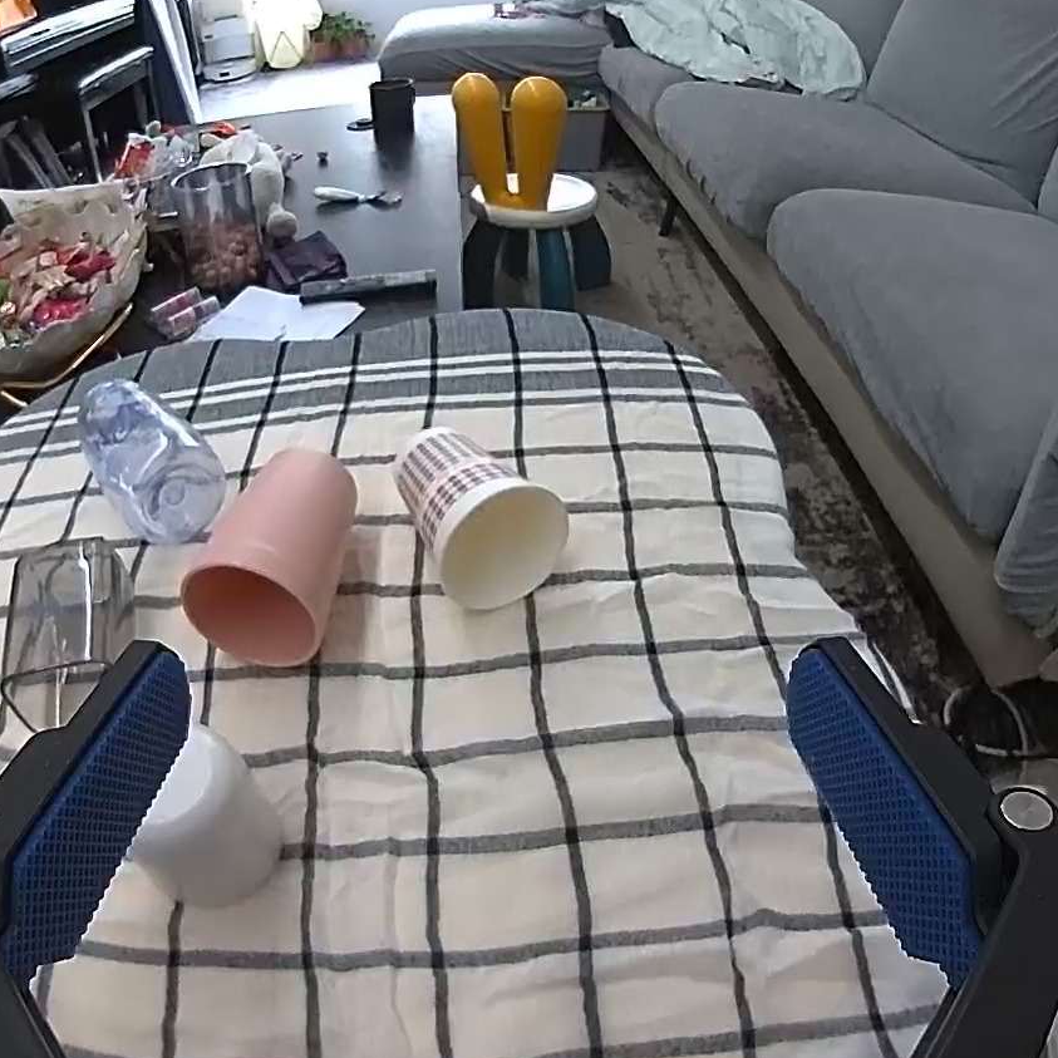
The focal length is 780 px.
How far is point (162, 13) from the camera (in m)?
2.809
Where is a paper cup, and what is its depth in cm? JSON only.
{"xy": [492, 530], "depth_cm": 37.4}
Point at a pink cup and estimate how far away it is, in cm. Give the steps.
Pixel: (270, 530)
Opposite edges: (211, 536), (338, 571)
Size in pixels = √((338 − 211)² + (571 − 536)²) = 132 px
True size ≈ 6.4 cm
Depth = focal length × true size / size in pixels = 780 × 6.4 / 132 = 37.8 cm
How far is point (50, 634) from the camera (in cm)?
32.0
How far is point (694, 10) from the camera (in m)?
1.993
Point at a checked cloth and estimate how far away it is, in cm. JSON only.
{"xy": [562, 938], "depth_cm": 25.9}
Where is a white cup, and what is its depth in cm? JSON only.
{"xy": [207, 841], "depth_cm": 24.9}
